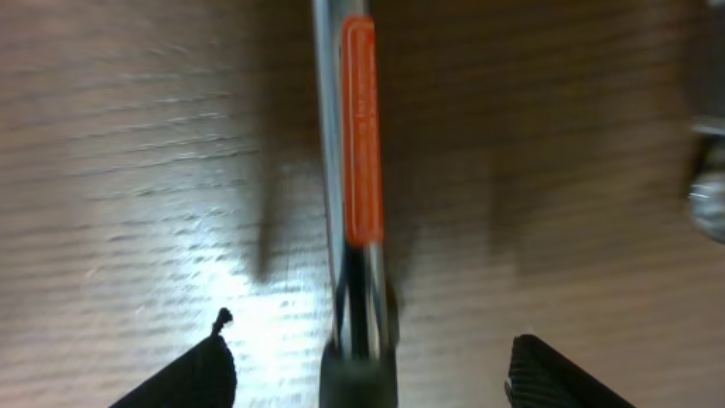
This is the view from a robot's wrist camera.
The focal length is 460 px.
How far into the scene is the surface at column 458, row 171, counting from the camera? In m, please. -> ~0.105m
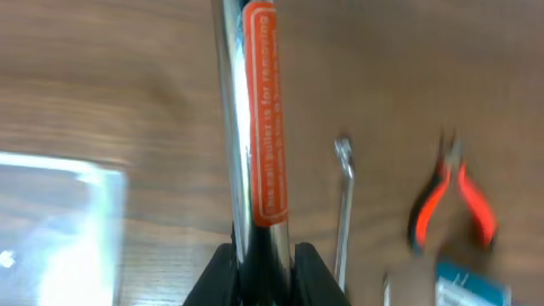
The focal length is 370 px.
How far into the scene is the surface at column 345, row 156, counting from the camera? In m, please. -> ~0.330m
